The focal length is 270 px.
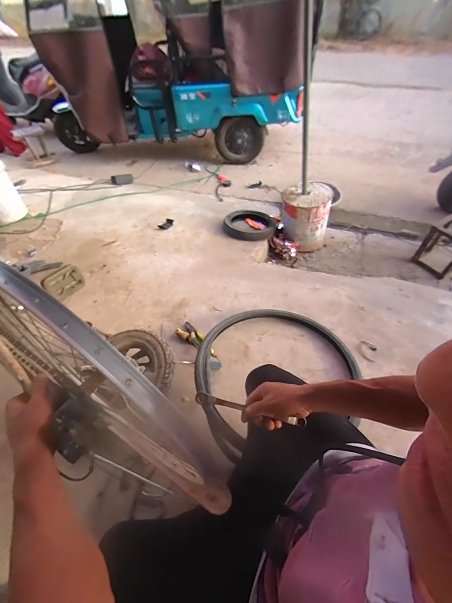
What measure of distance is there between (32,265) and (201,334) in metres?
1.082

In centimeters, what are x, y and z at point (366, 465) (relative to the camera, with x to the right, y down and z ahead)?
(25.8, 30.2, 50.1)

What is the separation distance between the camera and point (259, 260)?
5.243ft

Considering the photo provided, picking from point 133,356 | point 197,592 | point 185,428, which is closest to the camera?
point 197,592

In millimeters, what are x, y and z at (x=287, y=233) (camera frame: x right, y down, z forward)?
(428, -473, 1900)

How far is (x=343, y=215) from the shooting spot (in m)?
2.066

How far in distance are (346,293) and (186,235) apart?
1.034 metres

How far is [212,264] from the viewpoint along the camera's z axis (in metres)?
1.512

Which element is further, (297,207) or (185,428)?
(297,207)

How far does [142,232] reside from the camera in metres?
1.801

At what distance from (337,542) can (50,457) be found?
0.379 m

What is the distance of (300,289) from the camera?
4.386 feet

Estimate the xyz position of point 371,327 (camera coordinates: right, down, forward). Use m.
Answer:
(0.605, 0.109, 1.134)

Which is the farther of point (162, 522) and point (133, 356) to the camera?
point (133, 356)

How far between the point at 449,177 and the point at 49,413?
2.671 metres

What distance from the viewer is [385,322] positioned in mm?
1158

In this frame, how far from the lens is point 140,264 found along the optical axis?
61.56 inches

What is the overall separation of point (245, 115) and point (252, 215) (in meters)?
1.166

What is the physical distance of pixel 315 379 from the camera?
1020 millimetres

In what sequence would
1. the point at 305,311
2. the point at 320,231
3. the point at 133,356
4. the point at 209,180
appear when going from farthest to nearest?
the point at 209,180
the point at 320,231
the point at 305,311
the point at 133,356

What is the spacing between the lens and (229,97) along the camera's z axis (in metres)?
2.303

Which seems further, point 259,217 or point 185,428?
point 259,217

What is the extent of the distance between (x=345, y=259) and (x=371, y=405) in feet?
5.202
